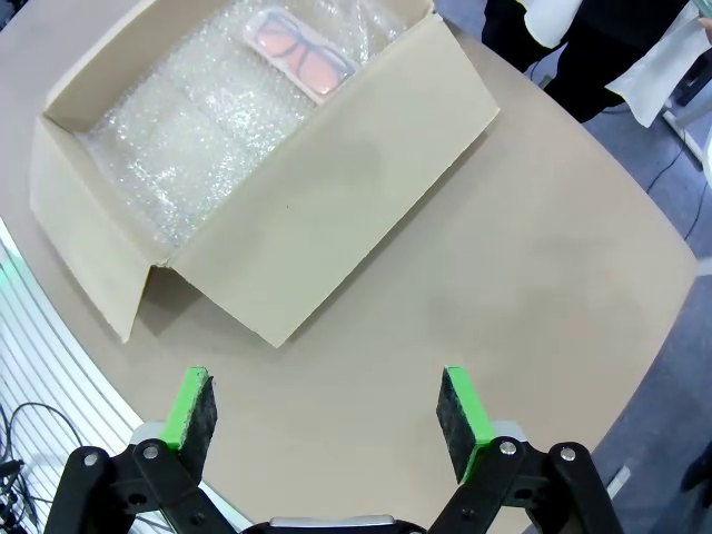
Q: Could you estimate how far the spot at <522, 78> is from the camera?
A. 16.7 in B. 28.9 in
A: A
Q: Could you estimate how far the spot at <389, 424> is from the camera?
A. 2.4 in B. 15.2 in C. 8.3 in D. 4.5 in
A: B
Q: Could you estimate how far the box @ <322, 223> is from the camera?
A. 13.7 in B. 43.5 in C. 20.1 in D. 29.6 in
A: A
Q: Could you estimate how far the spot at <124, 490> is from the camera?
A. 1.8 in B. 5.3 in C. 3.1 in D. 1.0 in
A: C
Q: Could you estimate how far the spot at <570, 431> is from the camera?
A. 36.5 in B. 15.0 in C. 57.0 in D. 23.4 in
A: B
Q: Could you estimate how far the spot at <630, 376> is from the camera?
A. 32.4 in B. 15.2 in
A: B
